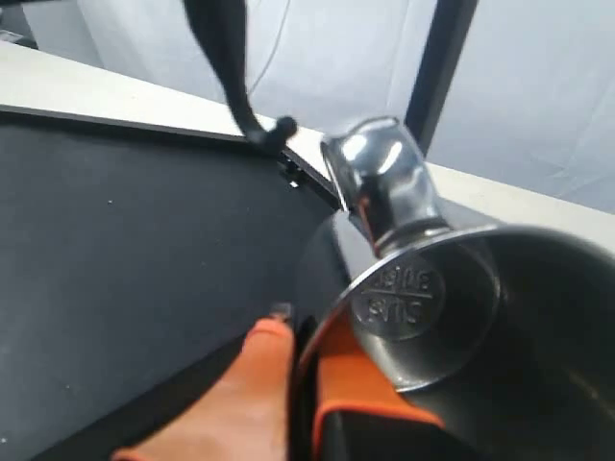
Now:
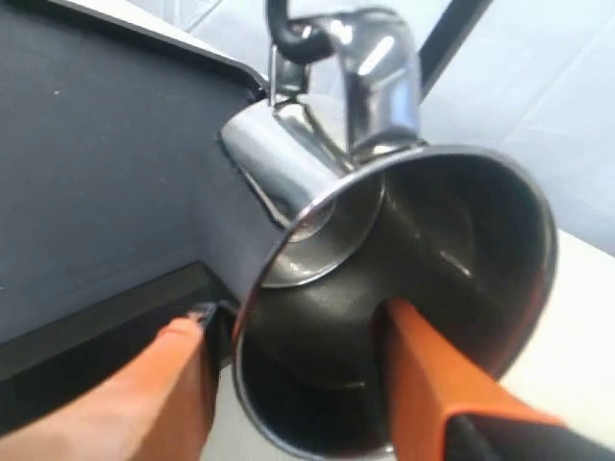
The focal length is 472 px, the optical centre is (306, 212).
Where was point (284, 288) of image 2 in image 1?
hidden
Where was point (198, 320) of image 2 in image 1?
on the gripper
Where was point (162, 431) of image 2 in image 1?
on the gripper
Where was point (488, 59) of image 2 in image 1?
[536, 66]
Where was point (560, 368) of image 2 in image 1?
out of view
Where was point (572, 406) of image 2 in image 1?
out of view
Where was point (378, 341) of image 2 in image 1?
moved
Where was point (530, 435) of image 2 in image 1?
on the gripper
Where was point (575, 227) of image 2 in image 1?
out of view
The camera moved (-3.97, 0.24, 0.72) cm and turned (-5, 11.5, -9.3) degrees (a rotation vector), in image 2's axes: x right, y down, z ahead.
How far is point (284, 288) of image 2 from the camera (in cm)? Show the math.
In image 1: hidden, so can't triangulate
Depth ≈ 15.5 cm
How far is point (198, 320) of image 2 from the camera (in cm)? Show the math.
In image 1: it moves with the camera, so can't triangulate
Depth ≈ 10.2 cm
